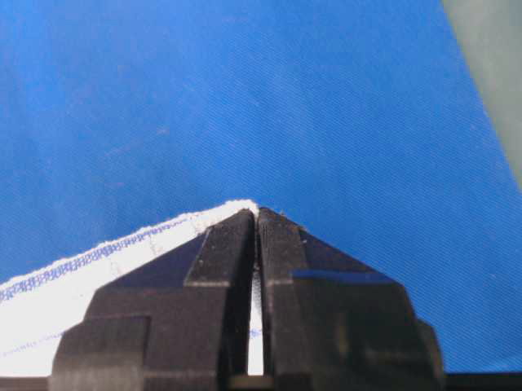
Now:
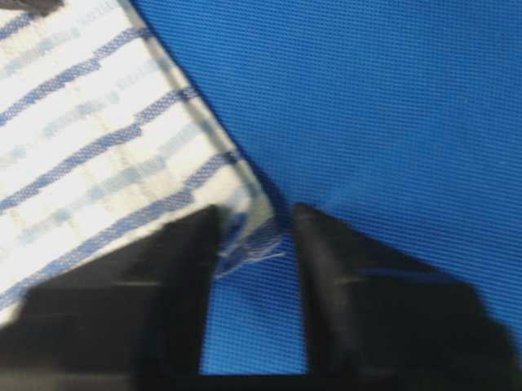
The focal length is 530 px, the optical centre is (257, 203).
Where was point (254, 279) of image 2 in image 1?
out of view
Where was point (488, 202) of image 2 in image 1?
out of view
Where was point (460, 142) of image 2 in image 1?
out of view
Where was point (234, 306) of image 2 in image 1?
out of view
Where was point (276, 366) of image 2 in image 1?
out of view
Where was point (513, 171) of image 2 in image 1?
out of view
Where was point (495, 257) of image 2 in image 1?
out of view
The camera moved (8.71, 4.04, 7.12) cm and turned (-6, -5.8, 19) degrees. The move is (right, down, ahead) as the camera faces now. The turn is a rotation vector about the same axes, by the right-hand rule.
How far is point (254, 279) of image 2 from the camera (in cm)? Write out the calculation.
Match in image 1: out of view, so can't triangulate
Depth by eye ≈ 17.2 cm
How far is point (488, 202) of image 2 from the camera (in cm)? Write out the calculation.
Match in image 1: out of view, so can't triangulate
Depth by eye ≈ 17.0 cm
